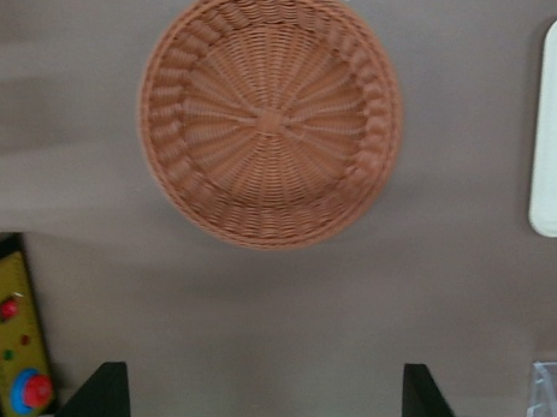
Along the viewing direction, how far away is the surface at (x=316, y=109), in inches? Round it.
22

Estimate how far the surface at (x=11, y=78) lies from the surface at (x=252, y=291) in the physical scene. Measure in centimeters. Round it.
40

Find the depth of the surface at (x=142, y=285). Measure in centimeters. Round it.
65

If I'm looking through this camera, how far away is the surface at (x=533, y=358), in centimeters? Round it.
63

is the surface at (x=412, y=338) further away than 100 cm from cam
no

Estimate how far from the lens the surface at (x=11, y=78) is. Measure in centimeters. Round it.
59

